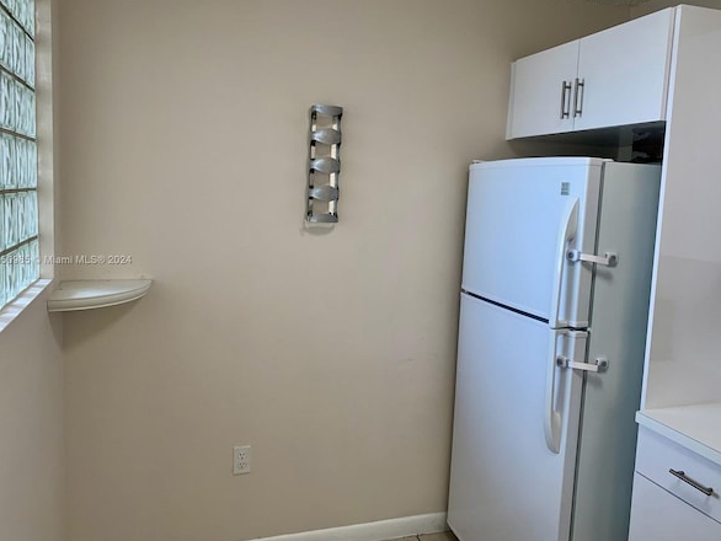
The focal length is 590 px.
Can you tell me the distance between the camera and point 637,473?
180cm

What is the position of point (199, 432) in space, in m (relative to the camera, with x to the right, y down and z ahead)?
(-0.63, 0.64, 2.34)

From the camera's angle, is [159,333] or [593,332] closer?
[593,332]

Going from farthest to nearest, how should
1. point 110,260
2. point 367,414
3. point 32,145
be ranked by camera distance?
1. point 367,414
2. point 110,260
3. point 32,145

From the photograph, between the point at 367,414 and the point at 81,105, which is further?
the point at 367,414

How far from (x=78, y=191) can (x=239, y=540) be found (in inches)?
59.9

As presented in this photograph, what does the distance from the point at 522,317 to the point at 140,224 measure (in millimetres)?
1421

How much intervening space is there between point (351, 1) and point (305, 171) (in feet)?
2.26

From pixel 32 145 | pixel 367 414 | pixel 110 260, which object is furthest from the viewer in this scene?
pixel 367 414

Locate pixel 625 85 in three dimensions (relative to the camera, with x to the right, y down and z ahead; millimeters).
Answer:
(850, -594, 1864)

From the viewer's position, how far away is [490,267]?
89.9 inches

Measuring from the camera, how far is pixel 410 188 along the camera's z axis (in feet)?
8.11

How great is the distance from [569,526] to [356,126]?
1.65 m

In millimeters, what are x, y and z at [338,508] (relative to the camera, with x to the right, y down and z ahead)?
(-93, 1033, 2572)

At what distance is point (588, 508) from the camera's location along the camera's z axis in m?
1.94

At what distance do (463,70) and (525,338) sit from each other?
3.83 ft

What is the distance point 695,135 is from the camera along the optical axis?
1728 mm

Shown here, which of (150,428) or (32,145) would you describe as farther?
(150,428)

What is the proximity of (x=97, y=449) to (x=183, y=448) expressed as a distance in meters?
0.31

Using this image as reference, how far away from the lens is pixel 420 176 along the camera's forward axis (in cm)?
248

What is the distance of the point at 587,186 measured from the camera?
179cm

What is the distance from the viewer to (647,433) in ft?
5.81

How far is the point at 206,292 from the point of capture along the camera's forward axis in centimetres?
227
